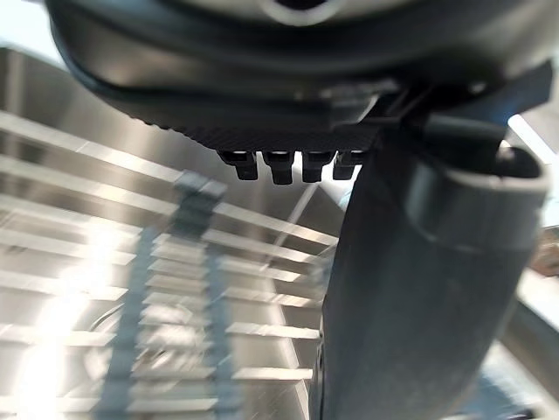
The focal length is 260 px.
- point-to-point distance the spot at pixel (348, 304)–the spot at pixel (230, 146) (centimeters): 5.4
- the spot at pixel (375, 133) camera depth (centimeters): 6.1
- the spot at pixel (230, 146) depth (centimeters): 7.7
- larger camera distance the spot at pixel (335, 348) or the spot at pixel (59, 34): spot at pixel (335, 348)
